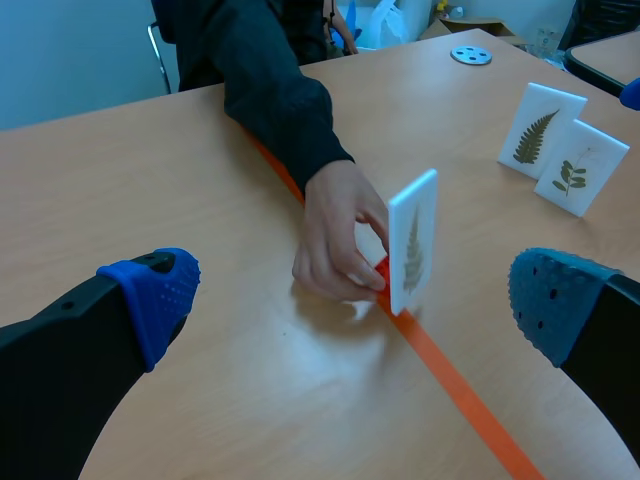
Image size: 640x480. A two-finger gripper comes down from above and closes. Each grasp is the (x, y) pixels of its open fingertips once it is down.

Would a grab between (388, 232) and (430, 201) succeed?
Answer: No

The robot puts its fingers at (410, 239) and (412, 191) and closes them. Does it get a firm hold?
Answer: No

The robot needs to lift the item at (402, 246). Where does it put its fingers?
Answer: [[376, 249], [446, 193]]

